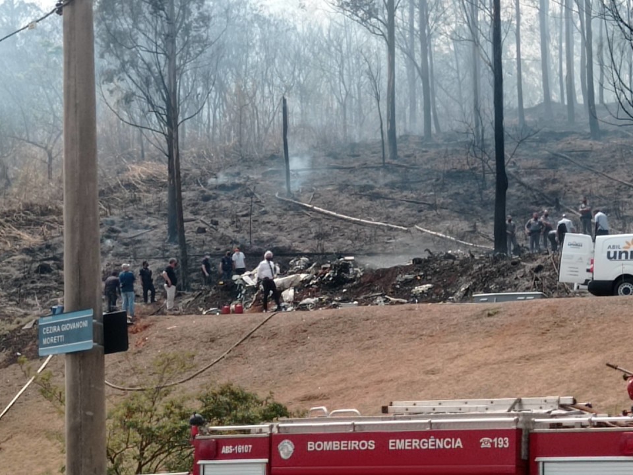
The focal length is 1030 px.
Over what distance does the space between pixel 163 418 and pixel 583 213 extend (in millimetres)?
26009

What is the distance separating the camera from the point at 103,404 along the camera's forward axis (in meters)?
9.45

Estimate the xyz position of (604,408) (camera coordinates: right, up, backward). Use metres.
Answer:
(4.48, -2.65, -16.09)

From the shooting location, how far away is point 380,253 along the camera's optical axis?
137 feet

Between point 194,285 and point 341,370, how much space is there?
1772 cm

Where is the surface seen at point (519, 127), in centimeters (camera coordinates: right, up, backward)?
(1414, 763, -7173)

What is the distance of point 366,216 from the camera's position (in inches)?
1880

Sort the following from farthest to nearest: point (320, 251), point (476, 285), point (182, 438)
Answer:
point (320, 251), point (476, 285), point (182, 438)

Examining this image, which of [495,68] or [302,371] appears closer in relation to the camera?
[302,371]

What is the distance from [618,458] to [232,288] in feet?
92.0

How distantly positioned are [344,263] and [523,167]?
2521 cm

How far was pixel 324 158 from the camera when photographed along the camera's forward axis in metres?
59.9

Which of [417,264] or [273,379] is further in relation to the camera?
[417,264]

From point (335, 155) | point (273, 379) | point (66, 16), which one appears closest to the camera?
point (66, 16)

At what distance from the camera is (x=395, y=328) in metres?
24.3

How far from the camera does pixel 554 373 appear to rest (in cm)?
1894

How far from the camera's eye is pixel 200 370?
23.9m

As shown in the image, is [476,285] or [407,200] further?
[407,200]

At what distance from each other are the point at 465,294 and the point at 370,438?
22.8 m

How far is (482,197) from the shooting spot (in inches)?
2011

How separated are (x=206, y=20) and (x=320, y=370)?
28.9 m

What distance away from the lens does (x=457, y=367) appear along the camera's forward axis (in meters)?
20.6

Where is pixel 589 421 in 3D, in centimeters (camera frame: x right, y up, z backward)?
(198, -134, -748)
